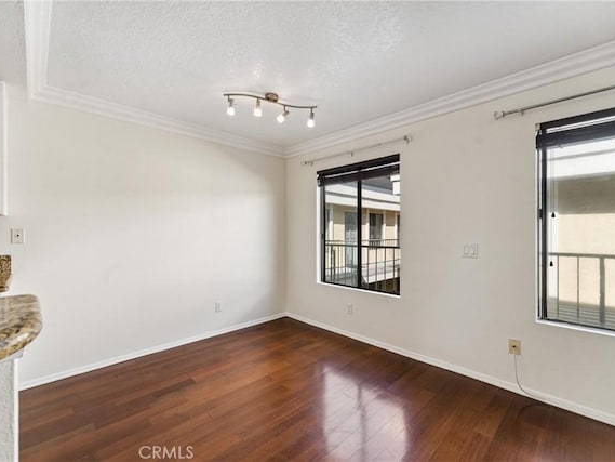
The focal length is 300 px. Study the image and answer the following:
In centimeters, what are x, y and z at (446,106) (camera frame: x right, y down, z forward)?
(126, -113, 275)

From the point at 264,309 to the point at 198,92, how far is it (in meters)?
2.80

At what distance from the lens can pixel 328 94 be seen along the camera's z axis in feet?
8.70

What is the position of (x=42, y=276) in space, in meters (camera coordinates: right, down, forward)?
(-2.22, 0.38, 2.44)

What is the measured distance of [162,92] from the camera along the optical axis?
2555mm

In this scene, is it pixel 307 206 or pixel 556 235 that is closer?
pixel 556 235

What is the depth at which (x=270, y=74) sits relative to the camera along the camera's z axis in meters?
2.28

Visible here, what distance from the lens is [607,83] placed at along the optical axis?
2.07 meters

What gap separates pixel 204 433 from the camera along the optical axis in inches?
74.6

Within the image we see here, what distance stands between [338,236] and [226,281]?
1609mm

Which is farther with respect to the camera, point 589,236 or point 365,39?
point 589,236

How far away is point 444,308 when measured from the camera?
9.19 feet

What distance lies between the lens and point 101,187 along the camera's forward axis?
2748mm

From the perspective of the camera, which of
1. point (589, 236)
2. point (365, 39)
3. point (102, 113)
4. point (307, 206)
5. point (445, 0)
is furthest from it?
point (307, 206)

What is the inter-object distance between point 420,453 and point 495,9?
2.56 m

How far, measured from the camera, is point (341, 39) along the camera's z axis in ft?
6.21

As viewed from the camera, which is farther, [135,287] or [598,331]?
[135,287]

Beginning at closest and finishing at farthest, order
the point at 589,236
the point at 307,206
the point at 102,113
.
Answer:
the point at 589,236 → the point at 102,113 → the point at 307,206

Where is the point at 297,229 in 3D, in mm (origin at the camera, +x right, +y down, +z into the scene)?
(-147, -14, 4255)

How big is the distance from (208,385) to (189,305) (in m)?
1.12

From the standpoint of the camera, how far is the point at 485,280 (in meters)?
2.56

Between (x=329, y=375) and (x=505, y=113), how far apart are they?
263 cm

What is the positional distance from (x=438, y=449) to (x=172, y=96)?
10.8ft
